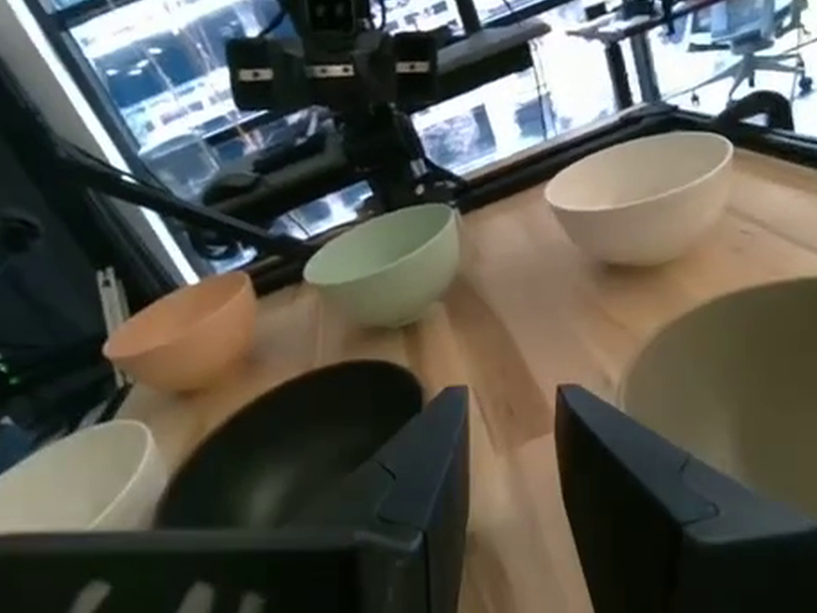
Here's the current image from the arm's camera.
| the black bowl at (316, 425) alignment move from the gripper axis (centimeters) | 11 left / 15 down |
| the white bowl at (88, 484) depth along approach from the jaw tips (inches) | 9 |
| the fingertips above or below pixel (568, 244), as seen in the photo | below |
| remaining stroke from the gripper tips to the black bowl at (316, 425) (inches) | 9 |
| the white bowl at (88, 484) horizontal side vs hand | left |
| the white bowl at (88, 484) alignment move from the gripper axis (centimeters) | 27 left / 20 down |
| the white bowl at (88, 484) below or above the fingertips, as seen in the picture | below |
